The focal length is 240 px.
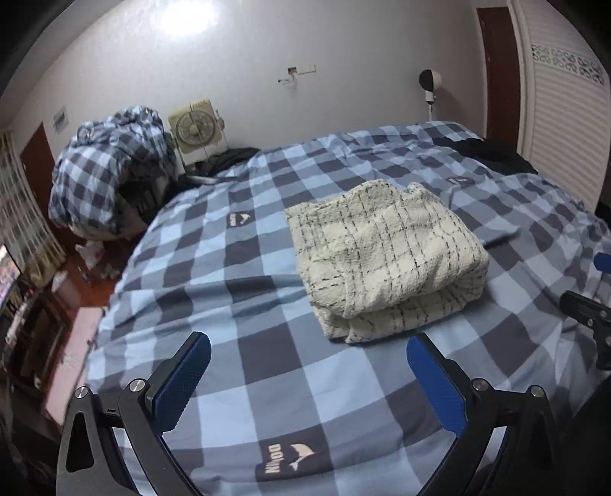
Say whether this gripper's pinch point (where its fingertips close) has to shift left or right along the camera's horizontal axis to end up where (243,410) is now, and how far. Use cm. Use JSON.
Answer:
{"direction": "left", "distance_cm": 7.7}

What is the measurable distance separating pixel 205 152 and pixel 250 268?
1.576m

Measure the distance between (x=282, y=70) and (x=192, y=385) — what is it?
2118mm

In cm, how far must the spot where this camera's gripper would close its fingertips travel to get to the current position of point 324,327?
14.3

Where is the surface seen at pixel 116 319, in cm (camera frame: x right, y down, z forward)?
(-40.5, 11.8, 35.7)

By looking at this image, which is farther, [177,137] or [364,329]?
[177,137]

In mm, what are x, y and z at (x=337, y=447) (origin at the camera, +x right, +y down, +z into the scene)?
(26, 178, 175)

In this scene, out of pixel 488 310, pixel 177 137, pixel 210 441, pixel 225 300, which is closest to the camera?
pixel 210 441

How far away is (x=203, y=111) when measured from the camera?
1.300 m

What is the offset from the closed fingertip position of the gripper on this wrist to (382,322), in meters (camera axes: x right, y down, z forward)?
(0.081, 0.031, 0.118)

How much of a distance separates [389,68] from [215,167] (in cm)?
186.6

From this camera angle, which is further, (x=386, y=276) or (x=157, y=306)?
(x=157, y=306)

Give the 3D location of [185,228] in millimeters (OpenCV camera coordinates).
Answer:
(-337, -94, 571)

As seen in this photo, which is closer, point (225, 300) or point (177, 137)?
point (225, 300)

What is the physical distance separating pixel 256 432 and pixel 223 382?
0.258ft

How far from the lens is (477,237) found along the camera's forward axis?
353 mm

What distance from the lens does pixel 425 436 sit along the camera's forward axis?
0.166 metres

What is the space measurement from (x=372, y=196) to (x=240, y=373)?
28.5 cm

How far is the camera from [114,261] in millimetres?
1473

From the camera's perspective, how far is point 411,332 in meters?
0.263

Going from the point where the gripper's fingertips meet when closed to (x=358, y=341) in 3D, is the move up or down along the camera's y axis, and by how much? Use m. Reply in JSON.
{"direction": "down", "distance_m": 0.055}

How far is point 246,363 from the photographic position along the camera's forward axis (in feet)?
0.889

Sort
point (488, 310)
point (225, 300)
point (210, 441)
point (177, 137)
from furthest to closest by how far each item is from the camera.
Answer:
point (177, 137), point (225, 300), point (488, 310), point (210, 441)

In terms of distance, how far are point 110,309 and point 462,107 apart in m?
3.029

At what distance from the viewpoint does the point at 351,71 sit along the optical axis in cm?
149.3

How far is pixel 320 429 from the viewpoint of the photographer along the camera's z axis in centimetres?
20.1

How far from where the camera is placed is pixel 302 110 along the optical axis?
1.675m
